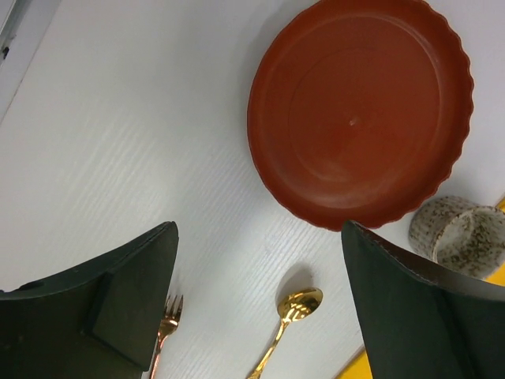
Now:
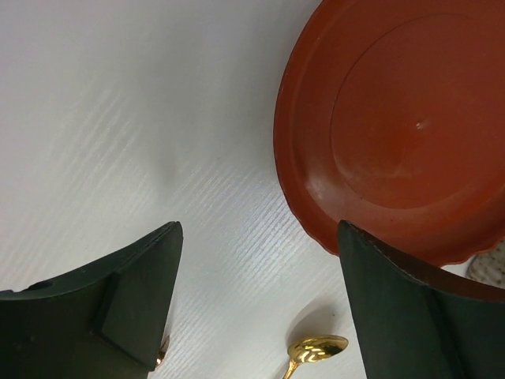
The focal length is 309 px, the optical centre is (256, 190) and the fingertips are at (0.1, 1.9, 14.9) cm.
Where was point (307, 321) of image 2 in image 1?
[291, 284]
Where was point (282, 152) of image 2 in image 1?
[255, 147]
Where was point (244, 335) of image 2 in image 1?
[241, 300]
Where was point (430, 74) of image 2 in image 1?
[353, 86]
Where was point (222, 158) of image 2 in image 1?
[215, 154]
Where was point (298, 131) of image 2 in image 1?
[266, 131]
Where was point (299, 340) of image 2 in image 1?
[285, 298]
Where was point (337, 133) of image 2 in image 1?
[293, 131]
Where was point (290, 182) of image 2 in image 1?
[264, 166]
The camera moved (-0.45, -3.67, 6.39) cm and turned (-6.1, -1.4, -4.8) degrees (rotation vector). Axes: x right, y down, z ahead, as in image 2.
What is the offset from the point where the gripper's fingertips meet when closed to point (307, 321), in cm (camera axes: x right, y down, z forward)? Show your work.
Same point in image 1: (291, 284)
Lens distortion: small
Corrected for the turn = (291, 284) rotated by (6.1, 1.4, 4.8) degrees = (291, 252)
Shift in y = 252 - 321 = -69 px
Pixels from centre = 252 - 190 = 62 px
Depth = (focal length · move down - pixels from centre · move ahead) / shift = (309 · (-3.67) - 62 · 6.39) / (-69) = (-1134.03 - 396.18) / (-69) = -1530.21 / (-69) = 22.2 cm
Right of the camera = (x - centre x) · depth / focal length = (307 - 256) · 22.2 / 309 = 3.7 cm
Down from the camera = (y - centre y) · depth / focal length = (321 - 190) · 22.2 / 309 = 9.4 cm
Offset = (right, down, depth) - fingertips = (3.7, 9.4, 22.2) - (0.1, 1.9, 14.9) = (3.6, 7.5, 7.3) cm
Between the fingers? no
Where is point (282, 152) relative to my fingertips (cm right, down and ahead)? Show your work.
Same point in image 1: (255, 147)
Lens distortion: small
Corrected for the turn = (255, 147) rotated by (6.1, 1.4, 4.8) degrees = (268, 113)
Shift in y = 113 - 152 = -39 px
Pixels from centre = 113 - 190 = -77 px
Depth = (focal length · move down - pixels from centre · move ahead) / shift = (309 · (-3.67) - (-77) · 6.39) / (-39) = (-1134.03 - (-492.03)) / (-39) = -642 / (-39) = 16.5 cm
Right of the camera = (x - centre x) · depth / focal length = (282 - 256) · 16.5 / 309 = 1.4 cm
Down from the camera = (y - centre y) · depth / focal length = (152 - 190) · 16.5 / 309 = -2.0 cm
Offset = (right, down, depth) - fingertips = (1.4, -2.0, 16.5) - (0.1, 1.9, 14.9) = (1.3, -3.9, 1.6) cm
Between the fingers? no
